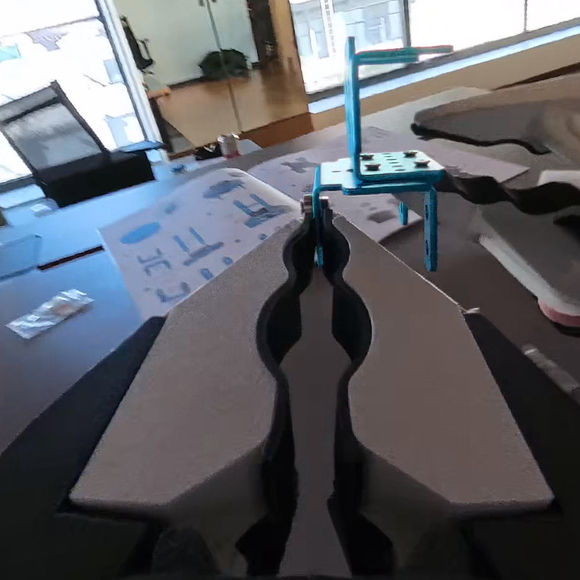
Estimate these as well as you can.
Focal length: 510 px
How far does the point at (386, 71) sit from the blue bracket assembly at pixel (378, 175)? About 169.5 inches.
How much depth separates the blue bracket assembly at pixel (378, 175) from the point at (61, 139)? Estimated 90.1 inches.
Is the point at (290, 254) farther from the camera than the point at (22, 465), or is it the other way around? Looks like the point at (290, 254).
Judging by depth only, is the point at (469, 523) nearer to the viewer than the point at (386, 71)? Yes
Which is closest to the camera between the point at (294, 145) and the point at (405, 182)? Should be the point at (405, 182).
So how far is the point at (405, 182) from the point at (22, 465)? Just about 4.4 inches.
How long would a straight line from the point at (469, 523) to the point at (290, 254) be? Around 2.7 inches.
